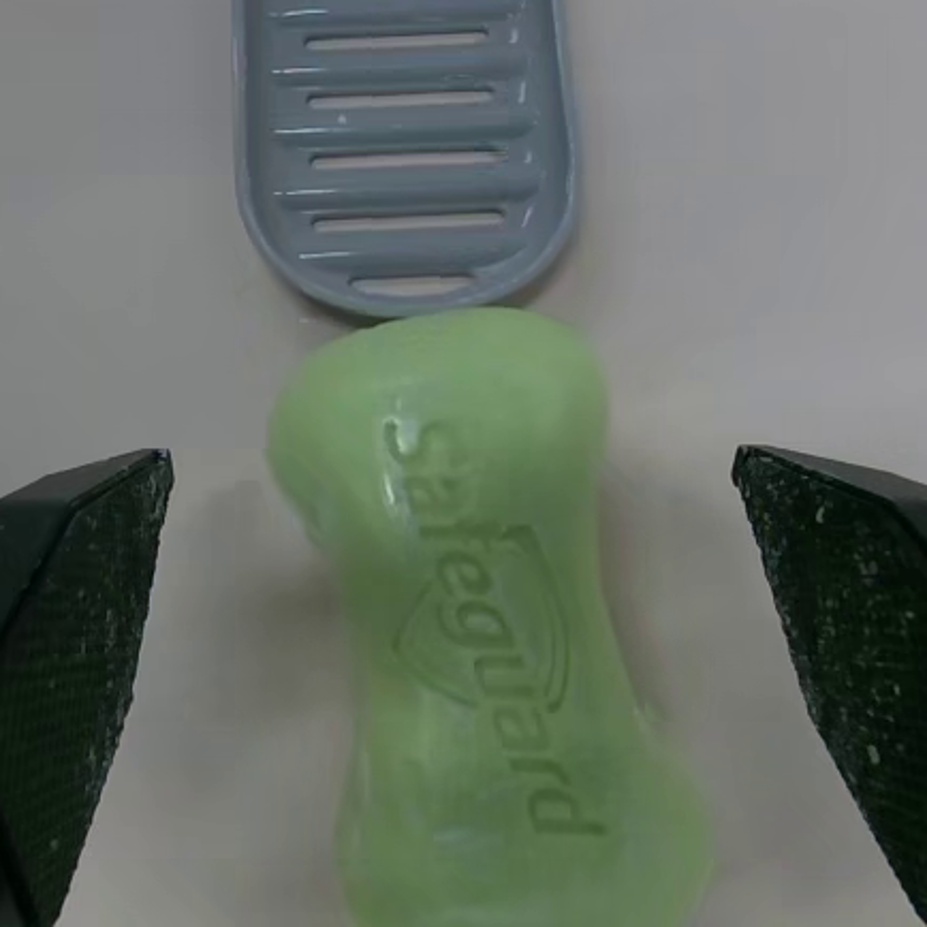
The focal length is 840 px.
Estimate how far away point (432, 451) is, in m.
0.100
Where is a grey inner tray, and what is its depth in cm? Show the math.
Pixel: (406, 163)
Opposite edges: (238, 108), (569, 108)
Apparent size = 569 - 238 = 331 px
Actual size ~ 5.7 cm
Distance = focal length * actual size / apparent size = 840 * 5.7 / 331 = 14.5 cm
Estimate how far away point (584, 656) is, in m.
0.094
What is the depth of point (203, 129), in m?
0.154
